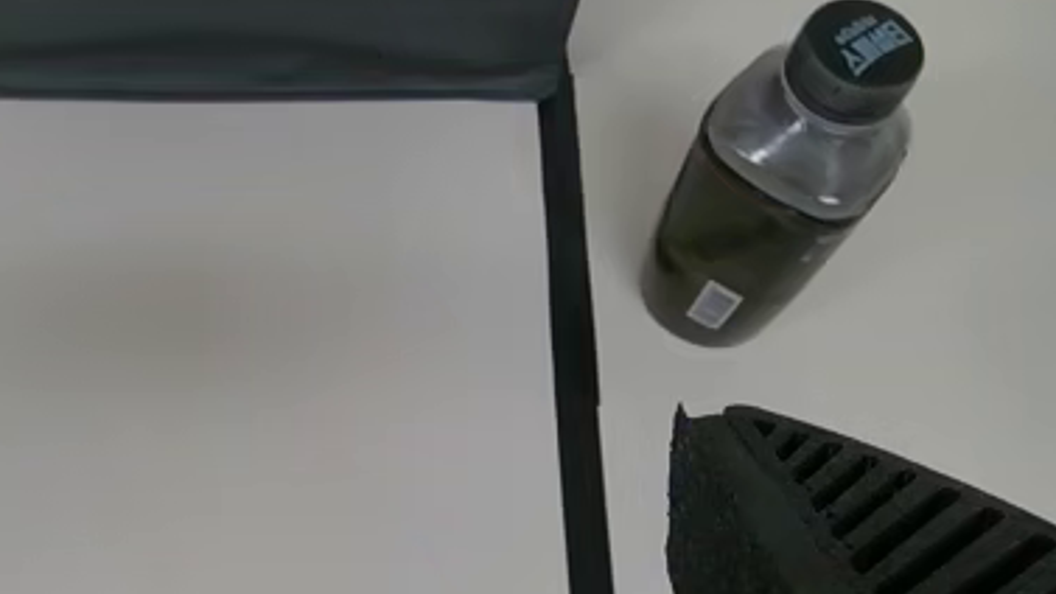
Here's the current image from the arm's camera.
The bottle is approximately 0.065 metres in width.
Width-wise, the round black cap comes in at 0.039 metres.
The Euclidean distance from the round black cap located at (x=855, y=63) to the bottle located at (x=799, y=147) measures 0.034 metres.
